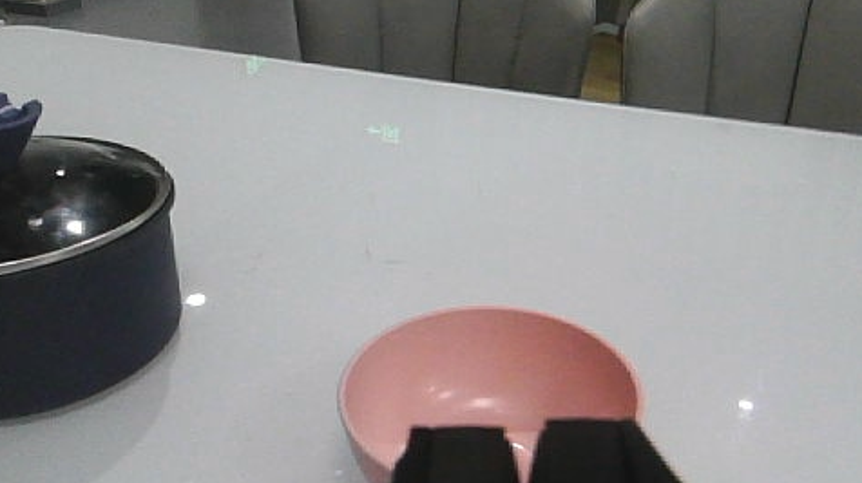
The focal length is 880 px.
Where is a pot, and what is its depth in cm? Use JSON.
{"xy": [51, 248], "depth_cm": 42.4}
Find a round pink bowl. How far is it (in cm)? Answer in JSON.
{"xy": [506, 368], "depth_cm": 45.4}
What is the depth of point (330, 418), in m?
0.460
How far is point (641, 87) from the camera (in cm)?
118.8
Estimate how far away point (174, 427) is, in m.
0.450
